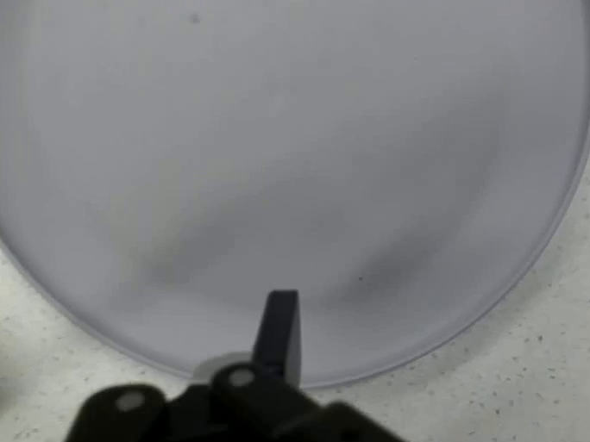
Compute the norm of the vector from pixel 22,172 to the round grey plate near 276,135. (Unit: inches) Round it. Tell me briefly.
Approximately 4 in.
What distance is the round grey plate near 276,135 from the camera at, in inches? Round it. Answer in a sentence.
It's 11 in away.
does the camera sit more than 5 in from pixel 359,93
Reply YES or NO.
YES
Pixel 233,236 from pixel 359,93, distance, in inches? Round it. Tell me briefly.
Roughly 3 in.
